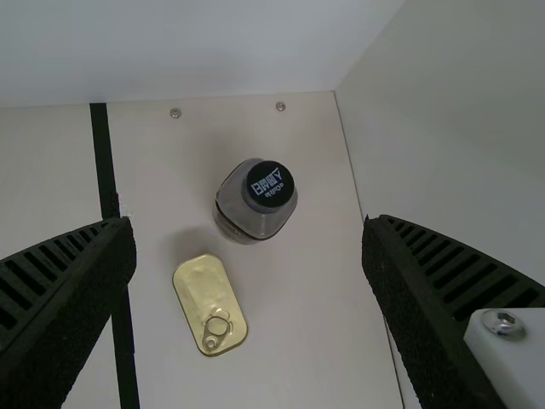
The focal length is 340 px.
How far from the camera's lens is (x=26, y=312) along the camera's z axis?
0.226 ft

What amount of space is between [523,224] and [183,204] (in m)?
0.331

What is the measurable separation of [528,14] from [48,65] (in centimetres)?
40.1

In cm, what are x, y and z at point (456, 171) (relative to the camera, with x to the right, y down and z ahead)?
(16.1, -2.9, 29.3)

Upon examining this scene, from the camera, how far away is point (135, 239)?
14.98 inches

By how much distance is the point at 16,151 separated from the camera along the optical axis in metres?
0.370

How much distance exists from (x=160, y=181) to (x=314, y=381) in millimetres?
301

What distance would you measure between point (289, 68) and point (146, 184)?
223mm

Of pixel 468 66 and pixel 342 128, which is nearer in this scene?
pixel 468 66

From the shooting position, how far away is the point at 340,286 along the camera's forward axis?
0.426 meters

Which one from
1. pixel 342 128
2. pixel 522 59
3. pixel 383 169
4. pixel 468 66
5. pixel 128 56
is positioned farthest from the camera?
pixel 342 128

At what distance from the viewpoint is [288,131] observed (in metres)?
0.453

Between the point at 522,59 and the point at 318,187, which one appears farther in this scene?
the point at 318,187

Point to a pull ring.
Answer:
(216, 329)

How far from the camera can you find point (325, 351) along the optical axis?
15.93 inches

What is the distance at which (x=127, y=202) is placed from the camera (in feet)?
1.268

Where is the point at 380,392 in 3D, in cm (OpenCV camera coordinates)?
(13.3, 23.3, 41.0)

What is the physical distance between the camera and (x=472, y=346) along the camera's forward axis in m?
0.060
